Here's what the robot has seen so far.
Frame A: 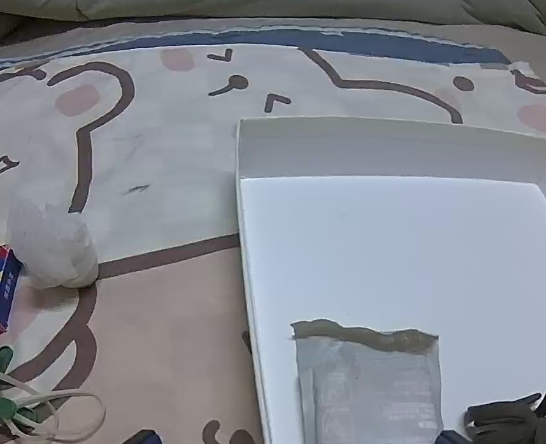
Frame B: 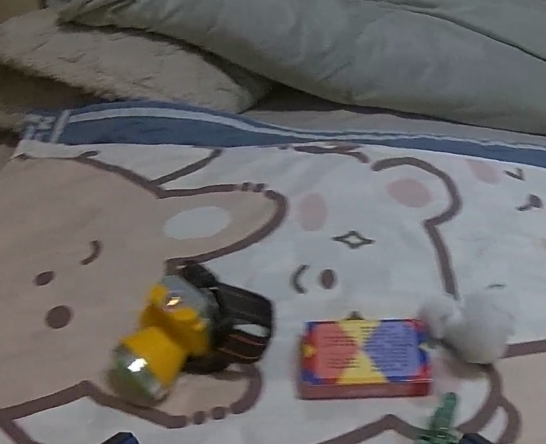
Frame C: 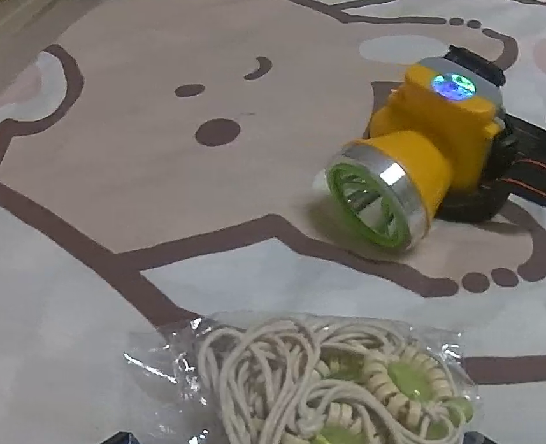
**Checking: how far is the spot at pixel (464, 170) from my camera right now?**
~20.0 cm.

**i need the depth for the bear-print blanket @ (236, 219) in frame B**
~47.7 cm.

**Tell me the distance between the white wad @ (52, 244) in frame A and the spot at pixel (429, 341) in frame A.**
~21.8 cm.

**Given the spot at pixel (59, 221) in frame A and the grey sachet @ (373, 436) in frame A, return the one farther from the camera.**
The spot at pixel (59, 221) in frame A.

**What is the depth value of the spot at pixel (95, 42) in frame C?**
~33.2 cm.

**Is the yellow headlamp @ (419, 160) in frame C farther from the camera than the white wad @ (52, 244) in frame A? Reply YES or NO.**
NO.

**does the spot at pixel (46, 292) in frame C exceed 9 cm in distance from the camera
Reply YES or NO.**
YES.

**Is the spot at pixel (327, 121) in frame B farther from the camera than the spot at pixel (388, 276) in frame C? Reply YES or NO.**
YES.

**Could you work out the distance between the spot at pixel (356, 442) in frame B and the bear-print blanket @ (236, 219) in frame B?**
~25.9 cm.

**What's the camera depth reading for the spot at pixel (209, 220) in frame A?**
~32.6 cm.

